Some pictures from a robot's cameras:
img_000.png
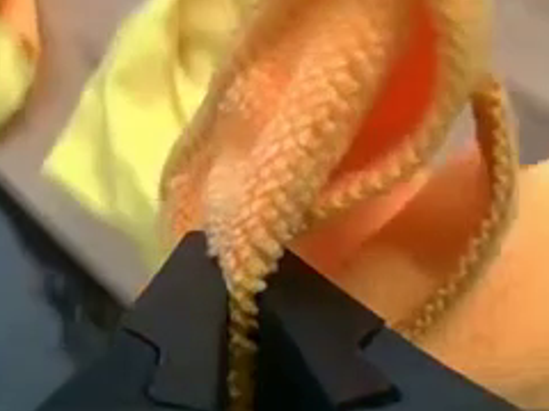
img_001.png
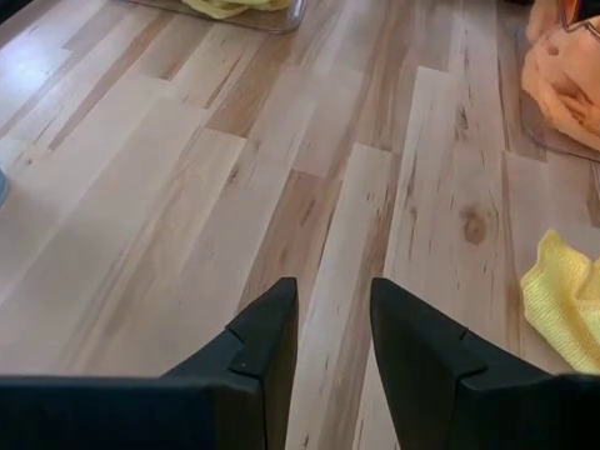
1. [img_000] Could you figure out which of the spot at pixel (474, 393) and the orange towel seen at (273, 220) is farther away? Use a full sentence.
Of the spot at pixel (474, 393) and the orange towel seen at (273, 220), the more remote from the camera is the orange towel seen at (273, 220).
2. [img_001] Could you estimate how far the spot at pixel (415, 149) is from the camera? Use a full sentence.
The distance from the camera to the spot at pixel (415, 149) comes out to 36.2 cm.
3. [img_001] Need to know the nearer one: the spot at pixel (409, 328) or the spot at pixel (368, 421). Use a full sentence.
Between the spot at pixel (409, 328) and the spot at pixel (368, 421), the lens is nearest to the spot at pixel (409, 328).
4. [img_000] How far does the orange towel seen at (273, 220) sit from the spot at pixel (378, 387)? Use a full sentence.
Going straight from the spot at pixel (378, 387) to the orange towel seen at (273, 220) covers 3.0 cm.
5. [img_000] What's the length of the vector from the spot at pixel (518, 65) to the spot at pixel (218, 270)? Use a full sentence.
Taking depth into account, the spot at pixel (518, 65) and the spot at pixel (218, 270) are 31.7 cm apart.
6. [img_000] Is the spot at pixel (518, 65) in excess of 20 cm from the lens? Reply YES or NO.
YES
